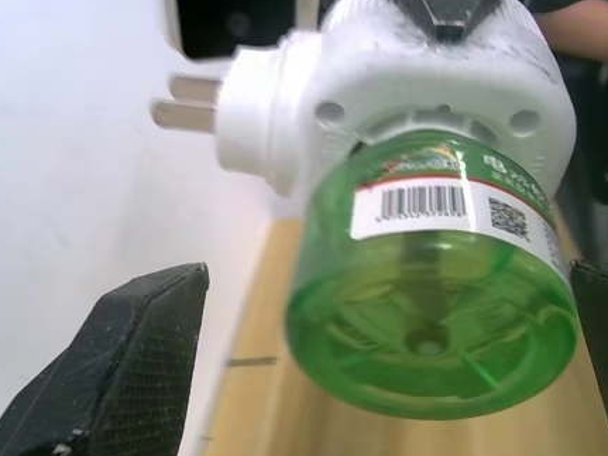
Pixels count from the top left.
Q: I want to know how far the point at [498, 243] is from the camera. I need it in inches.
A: 3.3 in
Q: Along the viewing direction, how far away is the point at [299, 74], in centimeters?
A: 11.4 cm
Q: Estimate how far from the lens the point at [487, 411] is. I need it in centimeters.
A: 10.2 cm
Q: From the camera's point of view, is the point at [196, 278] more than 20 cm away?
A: no
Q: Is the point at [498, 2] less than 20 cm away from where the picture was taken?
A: yes
